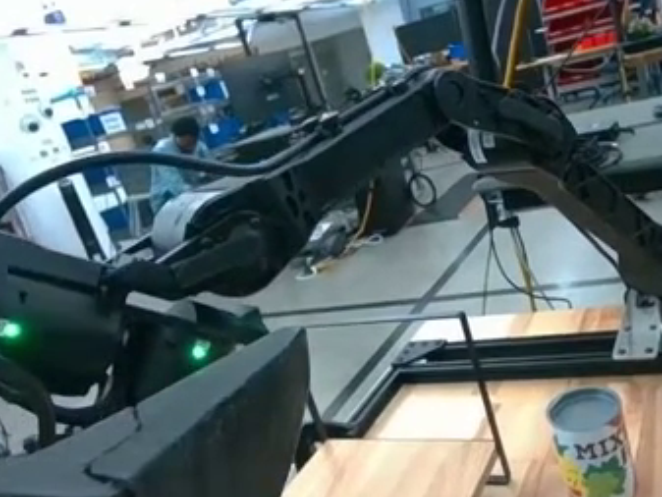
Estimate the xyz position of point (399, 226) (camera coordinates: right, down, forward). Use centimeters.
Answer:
(57.1, -17.5, 515.8)

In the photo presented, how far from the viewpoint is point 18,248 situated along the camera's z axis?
328 millimetres

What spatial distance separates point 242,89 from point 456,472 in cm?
455.4

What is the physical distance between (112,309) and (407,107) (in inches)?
8.32

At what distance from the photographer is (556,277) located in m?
3.029

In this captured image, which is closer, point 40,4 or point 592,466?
point 592,466

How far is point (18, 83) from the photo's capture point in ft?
18.708

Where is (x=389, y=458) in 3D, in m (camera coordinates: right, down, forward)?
(0.058, 0.203, 0.616)

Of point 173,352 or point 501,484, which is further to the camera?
point 501,484

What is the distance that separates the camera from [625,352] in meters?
0.681

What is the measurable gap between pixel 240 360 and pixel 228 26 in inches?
224.78

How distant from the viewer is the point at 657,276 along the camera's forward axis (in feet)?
1.944

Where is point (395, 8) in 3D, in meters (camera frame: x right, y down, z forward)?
(0.548, -1.996, 5.268)

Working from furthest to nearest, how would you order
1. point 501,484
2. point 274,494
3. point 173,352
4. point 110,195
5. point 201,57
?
point 110,195 → point 201,57 → point 501,484 → point 173,352 → point 274,494

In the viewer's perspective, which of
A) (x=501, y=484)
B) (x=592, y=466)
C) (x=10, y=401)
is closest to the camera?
(x=10, y=401)

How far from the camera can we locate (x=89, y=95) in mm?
5778

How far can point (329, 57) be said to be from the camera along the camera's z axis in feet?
17.603

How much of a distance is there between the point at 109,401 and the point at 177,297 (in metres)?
0.059

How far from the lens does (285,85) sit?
196.13 inches

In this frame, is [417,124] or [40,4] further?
[40,4]

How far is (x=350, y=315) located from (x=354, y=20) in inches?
110.58

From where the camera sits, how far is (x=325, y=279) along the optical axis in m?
4.542

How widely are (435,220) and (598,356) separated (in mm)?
4332
